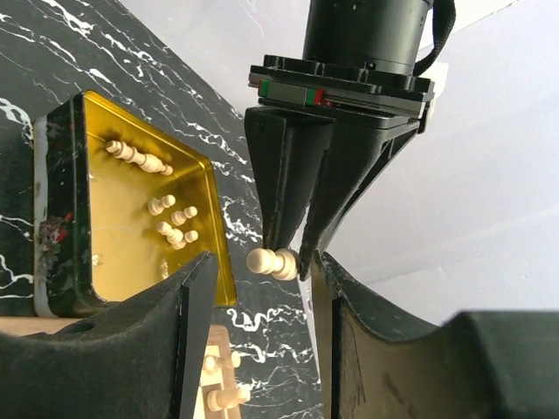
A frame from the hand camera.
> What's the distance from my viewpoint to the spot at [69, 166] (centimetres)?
26.9
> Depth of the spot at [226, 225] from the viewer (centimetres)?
51.9
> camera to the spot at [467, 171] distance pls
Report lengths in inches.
24.3
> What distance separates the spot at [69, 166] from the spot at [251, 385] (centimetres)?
30.9
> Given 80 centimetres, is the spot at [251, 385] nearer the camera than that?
Yes
